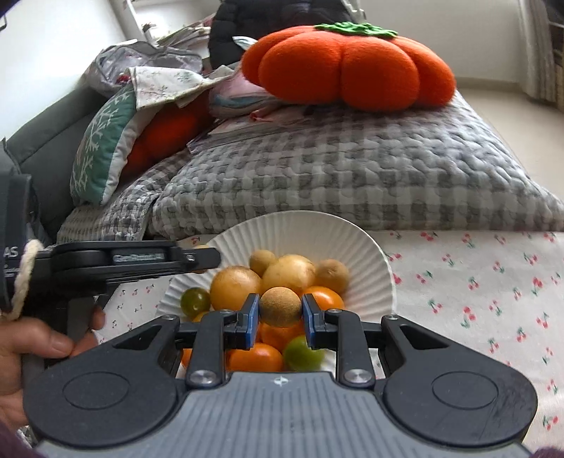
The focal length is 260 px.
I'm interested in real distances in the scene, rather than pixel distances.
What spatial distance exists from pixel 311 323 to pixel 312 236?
15.0cm

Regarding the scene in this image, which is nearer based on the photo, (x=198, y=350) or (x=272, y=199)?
(x=198, y=350)

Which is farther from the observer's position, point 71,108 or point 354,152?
point 71,108

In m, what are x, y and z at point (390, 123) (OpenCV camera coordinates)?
(0.143, -0.149, 0.293)

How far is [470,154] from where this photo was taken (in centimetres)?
21.4

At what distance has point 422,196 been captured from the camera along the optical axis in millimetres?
232

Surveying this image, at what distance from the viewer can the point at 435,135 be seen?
0.804 feet

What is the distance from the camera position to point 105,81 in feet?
2.09

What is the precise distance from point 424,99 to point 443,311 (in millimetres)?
285

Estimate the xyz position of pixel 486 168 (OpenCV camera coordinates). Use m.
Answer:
(0.215, -0.073, 0.201)

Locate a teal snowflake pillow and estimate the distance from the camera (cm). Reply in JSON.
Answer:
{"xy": [102, 141], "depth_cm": 41.6}

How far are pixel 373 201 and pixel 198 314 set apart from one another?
199 millimetres

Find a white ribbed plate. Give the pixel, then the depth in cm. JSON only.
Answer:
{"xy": [300, 229], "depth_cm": 25.8}

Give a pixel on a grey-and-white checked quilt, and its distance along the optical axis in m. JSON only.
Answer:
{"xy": [353, 176], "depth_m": 0.264}

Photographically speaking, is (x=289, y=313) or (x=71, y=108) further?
(x=71, y=108)

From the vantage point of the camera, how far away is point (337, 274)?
0.19 meters

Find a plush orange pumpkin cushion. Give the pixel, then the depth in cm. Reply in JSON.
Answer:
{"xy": [353, 67], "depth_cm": 27.0}

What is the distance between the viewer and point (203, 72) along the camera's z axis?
2.876 feet

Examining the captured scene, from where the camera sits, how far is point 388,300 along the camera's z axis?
6.41 inches

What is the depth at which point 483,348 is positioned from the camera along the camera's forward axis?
14.4 centimetres

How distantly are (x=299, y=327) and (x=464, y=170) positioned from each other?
220 mm
